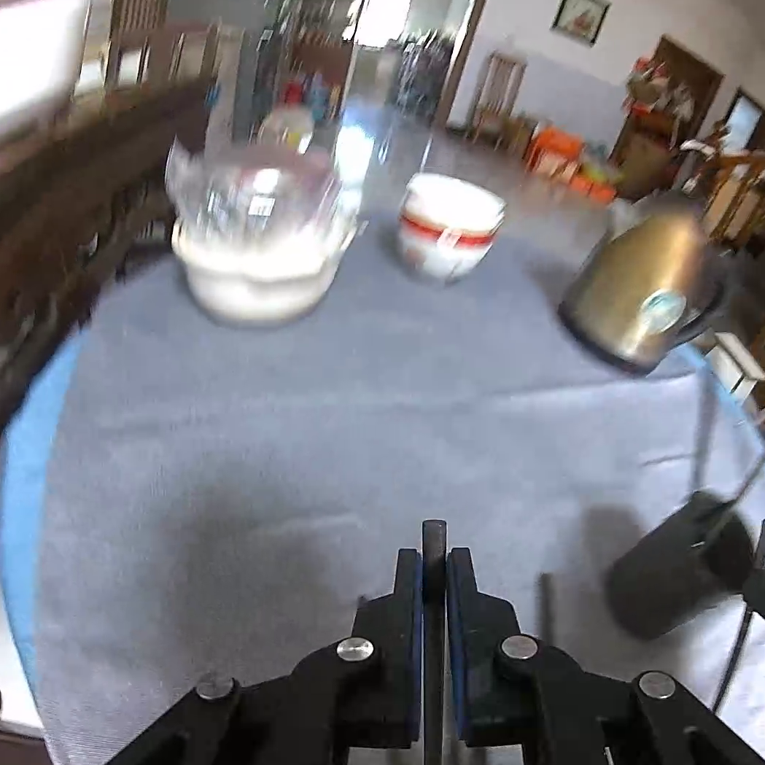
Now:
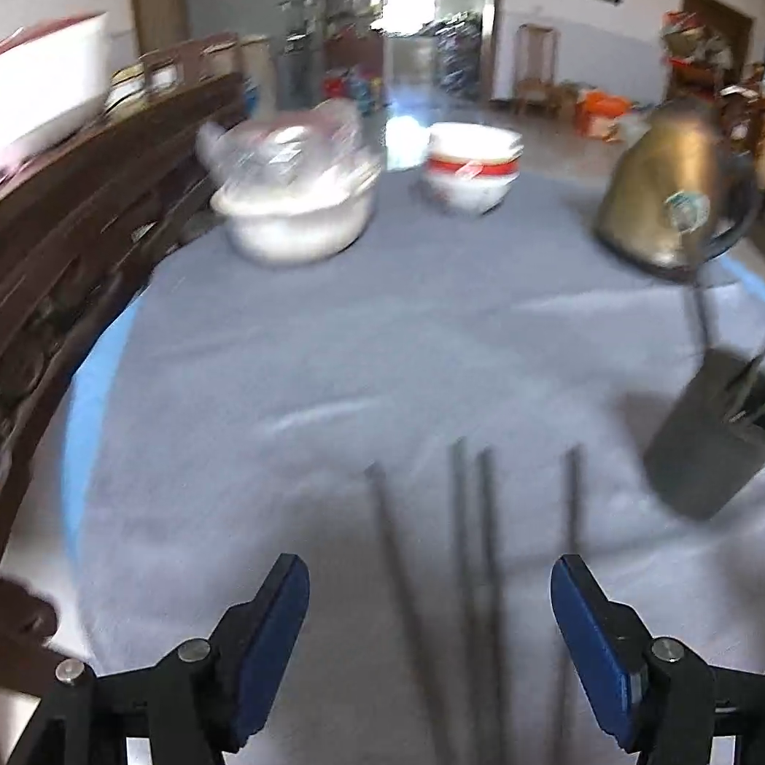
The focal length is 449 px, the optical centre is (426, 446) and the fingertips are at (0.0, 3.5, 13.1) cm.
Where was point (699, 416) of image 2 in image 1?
[667, 549]
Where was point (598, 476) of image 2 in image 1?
[566, 605]
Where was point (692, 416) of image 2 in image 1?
[660, 548]
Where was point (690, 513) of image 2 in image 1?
[642, 634]
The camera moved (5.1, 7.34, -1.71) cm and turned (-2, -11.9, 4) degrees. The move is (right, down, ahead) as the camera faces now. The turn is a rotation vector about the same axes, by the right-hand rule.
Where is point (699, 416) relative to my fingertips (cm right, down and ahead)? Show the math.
Same point in image 1: (667, 549)
Lens distortion: too large to triangulate
Depth by eye ≈ 22.8 cm
Right of the camera ≈ 16.0 cm
Down from the camera ≈ -1.8 cm
Offset = (right, down, depth) - fingertips = (16.0, -1.8, 22.8) - (0.0, 3.5, 13.1) = (16.0, -5.3, 9.7) cm
Is that point where the fingertips would close? no
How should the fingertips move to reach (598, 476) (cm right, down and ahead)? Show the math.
Same point in image 1: (566, 605)
Lens distortion: too large to triangulate
Depth by eye ≈ 29.9 cm
Right of the camera ≈ 12.1 cm
Down from the camera ≈ 2.1 cm
Offset = (right, down, depth) - fingertips = (12.1, 2.1, 29.9) - (0.0, 3.5, 13.1) = (12.1, -1.4, 16.8) cm
Is that point where the fingertips would close? no
